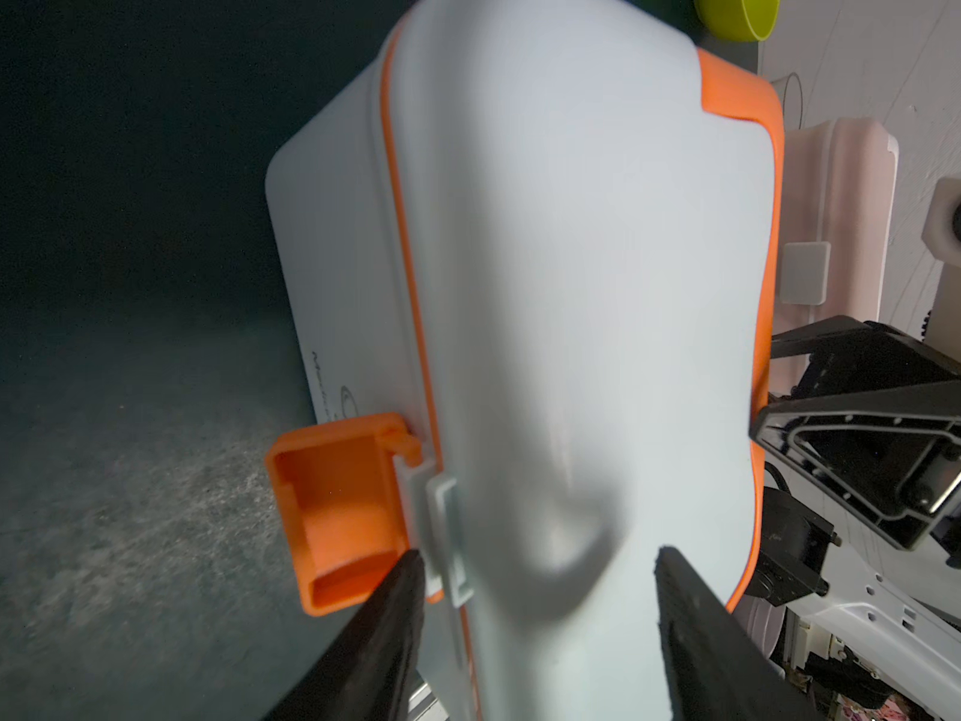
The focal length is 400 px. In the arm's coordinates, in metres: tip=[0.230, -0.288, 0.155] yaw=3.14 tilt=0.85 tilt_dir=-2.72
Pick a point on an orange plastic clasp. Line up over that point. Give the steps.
Orange plastic clasp: at (337, 518)
Spot straight below the gripper: (538, 577)
Offset right in the picture: about -0.028 m
Offset up in the picture: about 0.008 m
Picture right, in the arm's axes = (cos(yaw), sin(yaw)) = (cos(3.14), sin(3.14)) = (-1.000, 0.002)
Picture up, in the arm's axes = (-sin(yaw), cos(yaw)) = (-0.002, -1.000)
Move = offset right * picture right + offset up * picture up = -0.028 * (-1.000, 0.002) + 0.008 * (-0.002, -1.000) = (0.028, -0.008) m
Target = tip + move = (0.230, -0.288) + (0.028, -0.008) = (0.258, -0.296) m
Length of the move = sqrt(0.028^2 + (-0.008)^2) = 0.029 m
Already lined up (within 0.02 m)? 0.029 >= 0.02, so no
